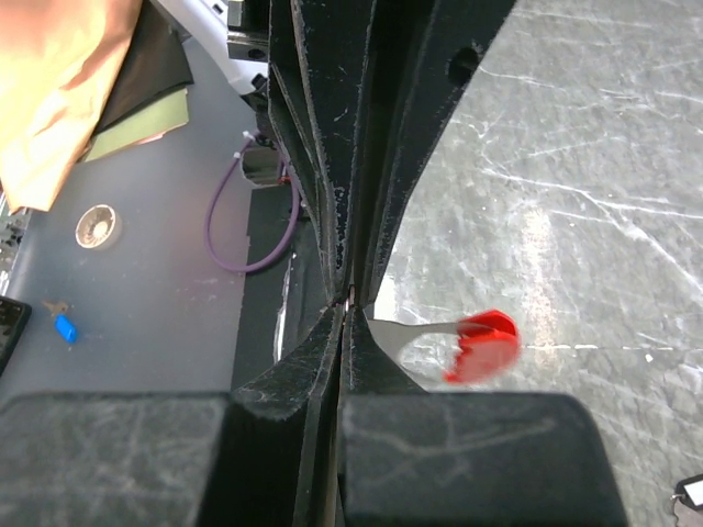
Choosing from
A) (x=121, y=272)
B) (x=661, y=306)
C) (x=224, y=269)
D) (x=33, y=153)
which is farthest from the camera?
(x=33, y=153)

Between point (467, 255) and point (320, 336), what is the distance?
0.369 metres

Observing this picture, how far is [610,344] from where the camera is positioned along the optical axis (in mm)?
394

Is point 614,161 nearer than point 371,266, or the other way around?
point 371,266

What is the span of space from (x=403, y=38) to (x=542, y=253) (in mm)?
381

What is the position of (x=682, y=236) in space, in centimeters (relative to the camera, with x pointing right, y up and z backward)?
(31.0, 2.4, -41.0)

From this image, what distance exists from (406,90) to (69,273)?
633mm

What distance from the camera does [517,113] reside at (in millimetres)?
501

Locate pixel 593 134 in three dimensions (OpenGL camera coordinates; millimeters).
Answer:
(256, 139, -468)

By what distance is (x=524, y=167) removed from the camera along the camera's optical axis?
0.475 m

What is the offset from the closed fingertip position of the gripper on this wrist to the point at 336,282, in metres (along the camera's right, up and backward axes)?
(-0.002, 0.012, 0.012)

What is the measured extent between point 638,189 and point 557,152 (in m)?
0.089

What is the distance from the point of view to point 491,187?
47.8cm

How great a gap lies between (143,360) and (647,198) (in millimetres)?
582

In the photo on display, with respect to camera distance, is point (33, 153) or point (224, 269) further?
point (33, 153)

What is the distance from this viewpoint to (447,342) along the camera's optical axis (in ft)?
1.417

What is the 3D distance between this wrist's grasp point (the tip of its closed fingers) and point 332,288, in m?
0.015

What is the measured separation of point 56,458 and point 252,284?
0.486m

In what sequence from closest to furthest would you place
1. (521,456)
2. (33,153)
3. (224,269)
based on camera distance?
(521,456) < (224,269) < (33,153)

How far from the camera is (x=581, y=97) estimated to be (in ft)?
1.599

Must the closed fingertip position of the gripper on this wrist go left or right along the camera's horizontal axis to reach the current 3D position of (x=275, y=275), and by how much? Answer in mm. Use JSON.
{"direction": "left", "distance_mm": 93}

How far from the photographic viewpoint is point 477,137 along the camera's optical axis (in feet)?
1.653

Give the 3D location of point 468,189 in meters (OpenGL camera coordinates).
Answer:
(0.122, 0.081, -0.484)

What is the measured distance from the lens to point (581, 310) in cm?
41.0

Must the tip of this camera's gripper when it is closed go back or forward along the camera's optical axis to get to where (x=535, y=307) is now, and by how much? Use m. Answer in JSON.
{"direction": "forward", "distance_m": 0.273}

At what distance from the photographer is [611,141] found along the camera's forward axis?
1.511 ft
